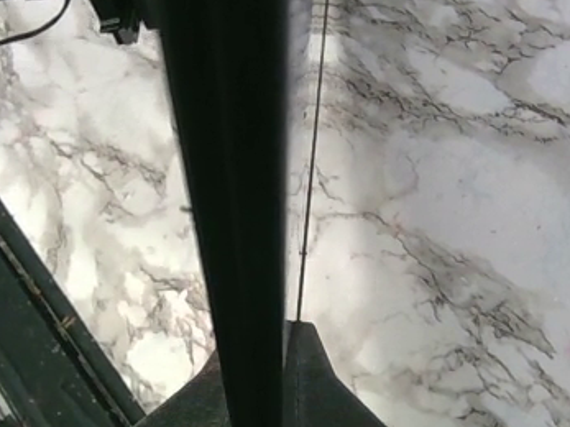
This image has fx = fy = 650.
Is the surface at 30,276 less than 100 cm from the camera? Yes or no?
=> yes
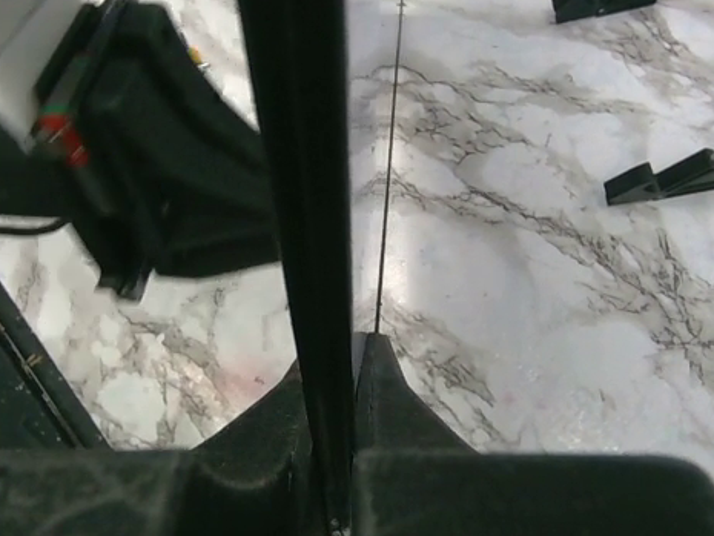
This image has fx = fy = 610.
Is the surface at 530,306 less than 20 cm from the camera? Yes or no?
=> no
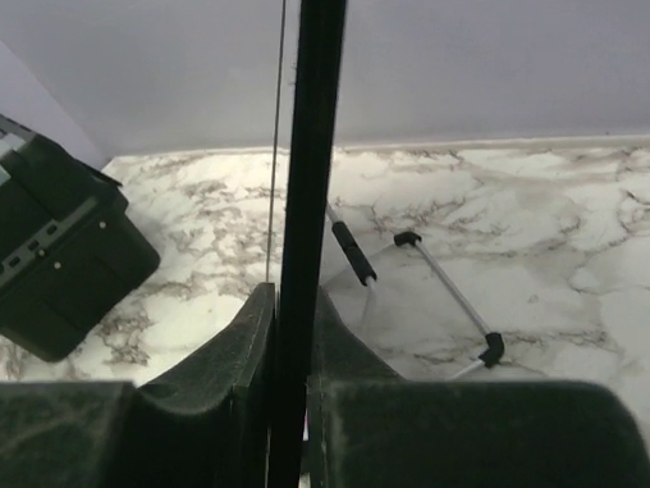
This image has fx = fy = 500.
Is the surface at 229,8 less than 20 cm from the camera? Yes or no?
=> no
